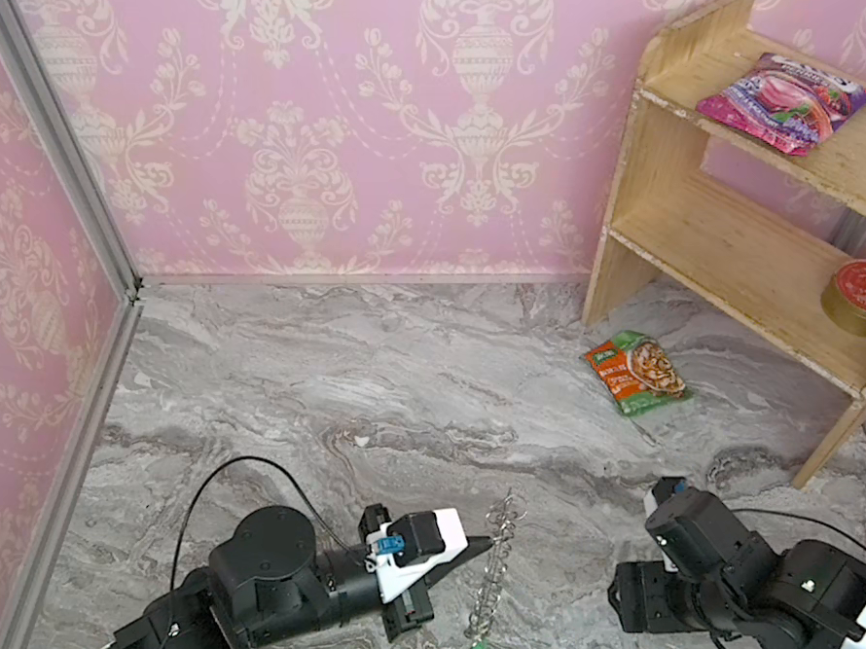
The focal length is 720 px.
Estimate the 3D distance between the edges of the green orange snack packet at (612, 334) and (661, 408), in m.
0.144
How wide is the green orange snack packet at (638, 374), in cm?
12.4
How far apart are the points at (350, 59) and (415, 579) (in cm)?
72.3
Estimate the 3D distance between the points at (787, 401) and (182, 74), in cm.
98.4
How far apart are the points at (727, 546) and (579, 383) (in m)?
0.518
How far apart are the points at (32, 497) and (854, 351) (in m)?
1.082
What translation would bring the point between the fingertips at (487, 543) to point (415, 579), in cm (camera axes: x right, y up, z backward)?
-5.9, -0.2, 9.3
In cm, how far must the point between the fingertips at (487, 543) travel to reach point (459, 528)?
11.2
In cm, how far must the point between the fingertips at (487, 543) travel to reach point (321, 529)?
17.8
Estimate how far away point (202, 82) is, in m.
1.002
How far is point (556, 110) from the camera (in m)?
1.032
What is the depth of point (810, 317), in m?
0.900
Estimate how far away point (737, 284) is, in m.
0.934
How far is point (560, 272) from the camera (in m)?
1.270
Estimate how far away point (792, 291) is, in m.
0.925
